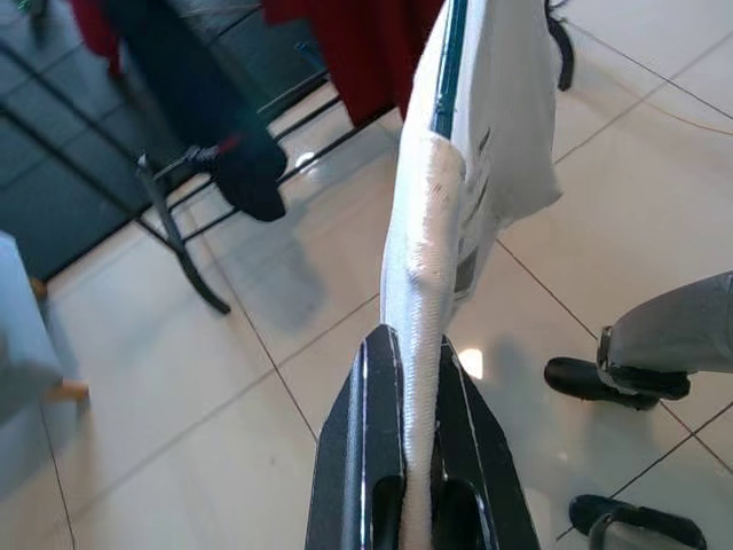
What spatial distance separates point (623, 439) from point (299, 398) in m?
0.616

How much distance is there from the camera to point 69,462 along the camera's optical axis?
0.977m

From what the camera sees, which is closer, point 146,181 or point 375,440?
point 375,440

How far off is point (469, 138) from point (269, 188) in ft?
2.478

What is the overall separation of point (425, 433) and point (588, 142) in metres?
1.156

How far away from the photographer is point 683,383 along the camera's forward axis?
0.512 metres

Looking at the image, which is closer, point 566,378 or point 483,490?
point 483,490

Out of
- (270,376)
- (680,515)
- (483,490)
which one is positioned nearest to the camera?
(483,490)

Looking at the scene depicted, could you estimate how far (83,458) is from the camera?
0.976 m

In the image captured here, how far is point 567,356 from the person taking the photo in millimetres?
876

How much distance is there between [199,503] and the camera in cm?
90.9

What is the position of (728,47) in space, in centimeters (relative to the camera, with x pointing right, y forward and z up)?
(80.7, 101.7, 50.8)

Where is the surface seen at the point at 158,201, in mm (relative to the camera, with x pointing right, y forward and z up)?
(-474, 1046, 168)

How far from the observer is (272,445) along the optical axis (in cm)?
93.4

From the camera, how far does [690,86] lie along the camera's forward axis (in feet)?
3.352

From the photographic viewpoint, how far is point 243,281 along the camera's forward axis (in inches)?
44.11

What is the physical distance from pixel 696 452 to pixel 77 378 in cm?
125.6

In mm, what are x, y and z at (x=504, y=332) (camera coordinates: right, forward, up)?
(275, 924, -116)

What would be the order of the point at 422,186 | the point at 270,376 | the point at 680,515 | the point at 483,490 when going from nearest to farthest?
1. the point at 483,490
2. the point at 422,186
3. the point at 680,515
4. the point at 270,376

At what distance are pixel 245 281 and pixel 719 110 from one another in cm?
113.4

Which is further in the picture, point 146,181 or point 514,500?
point 146,181

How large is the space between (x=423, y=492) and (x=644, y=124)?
121.8 cm

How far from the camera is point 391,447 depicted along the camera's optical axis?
6.7 centimetres
